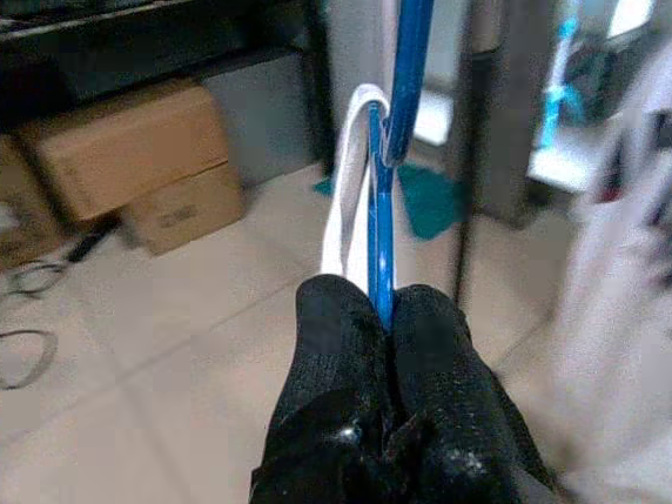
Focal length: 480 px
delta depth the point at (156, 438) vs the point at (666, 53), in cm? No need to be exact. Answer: ~54 centimeters.
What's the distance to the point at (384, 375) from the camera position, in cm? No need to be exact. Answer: ~7 centimeters.
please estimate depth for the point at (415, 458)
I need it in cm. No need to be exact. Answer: ~6 centimeters.
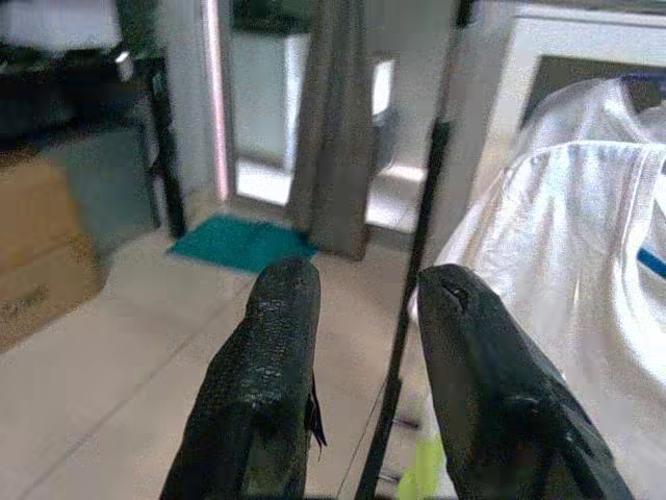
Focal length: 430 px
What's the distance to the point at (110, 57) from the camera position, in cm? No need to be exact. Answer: ~112 centimeters.
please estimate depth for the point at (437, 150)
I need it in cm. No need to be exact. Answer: ~56 centimeters.
